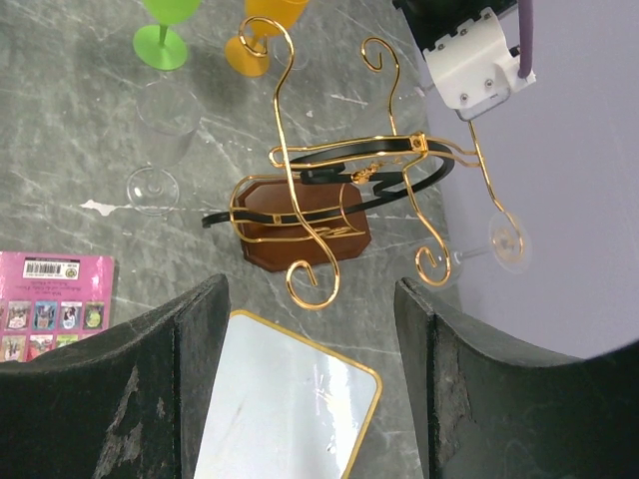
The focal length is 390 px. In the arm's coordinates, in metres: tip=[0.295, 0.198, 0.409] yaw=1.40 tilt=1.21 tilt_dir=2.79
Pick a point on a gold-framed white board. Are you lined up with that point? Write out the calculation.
Gold-framed white board: at (291, 400)
Going straight down, the gripper lands at: (182, 329)
Error right in the picture: about 0.112 m
Error up in the picture: about -0.080 m
Picture right, in the arm's axes = (cos(yaw), sin(yaw)) = (cos(1.40), sin(1.40)) = (0.170, 0.985)
Picture up, in the arm's axes = (-sin(yaw), cos(yaw)) = (-0.985, 0.170)
Move = error right * picture right + error up * picture up = 0.112 * (0.170, 0.985) + (-0.080) * (-0.985, 0.170) = (0.098, 0.097) m
Target = tip + move = (0.295, 0.198) + (0.098, 0.097) = (0.393, 0.295) m
Length of the move = sqrt(0.098^2 + 0.097^2) = 0.138 m
Lined up (within 0.02 m)? 0.138 >= 0.02, so no
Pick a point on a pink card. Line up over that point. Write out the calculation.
Pink card: at (50, 300)
Going straight down, the gripper lands at: (182, 329)
Error right in the picture: about -0.146 m
Error up in the picture: about 0.024 m
Picture right, in the arm's axes = (cos(yaw), sin(yaw)) = (cos(1.40), sin(1.40)) = (0.170, 0.985)
Picture up, in the arm's axes = (-sin(yaw), cos(yaw)) = (-0.985, 0.170)
Move = error right * picture right + error up * picture up = -0.146 * (0.170, 0.985) + 0.024 * (-0.985, 0.170) = (-0.048, -0.140) m
Target = tip + move = (0.295, 0.198) + (-0.048, -0.140) = (0.247, 0.058) m
Length of the move = sqrt((-0.048)^2 + (-0.140)^2) = 0.148 m
Lined up to begin with (within 0.02 m)? 0.148 >= 0.02, so no
